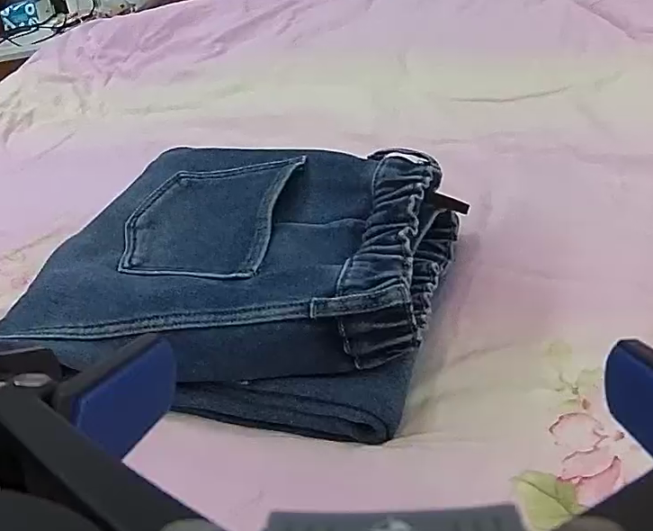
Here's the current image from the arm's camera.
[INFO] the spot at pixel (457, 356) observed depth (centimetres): 35.5
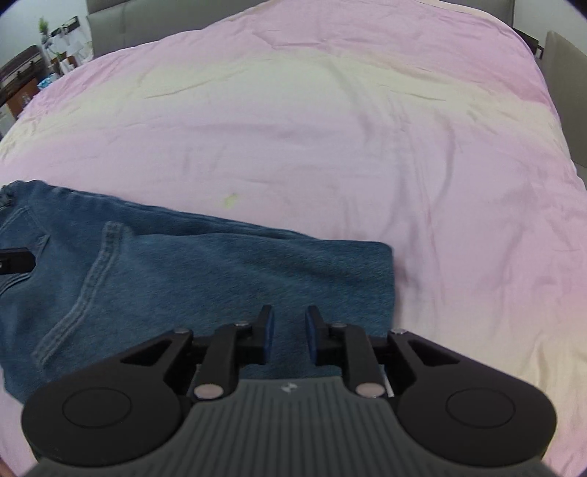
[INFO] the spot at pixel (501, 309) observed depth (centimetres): 18.4
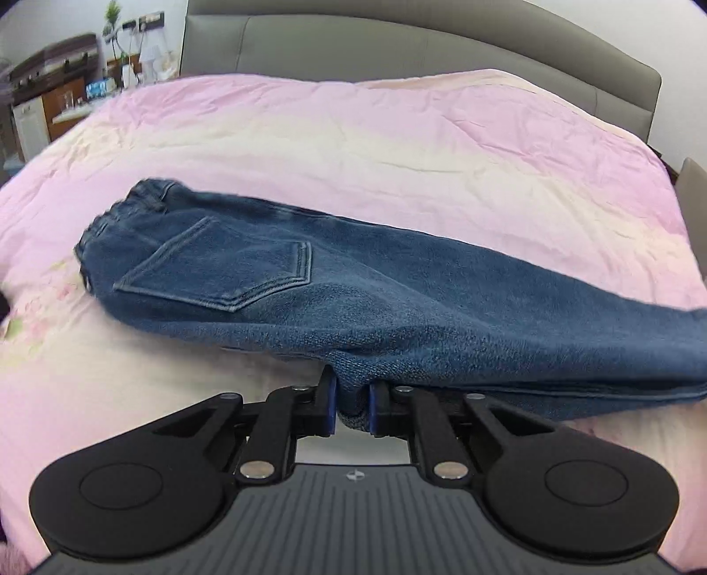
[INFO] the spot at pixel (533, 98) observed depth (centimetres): 76.6
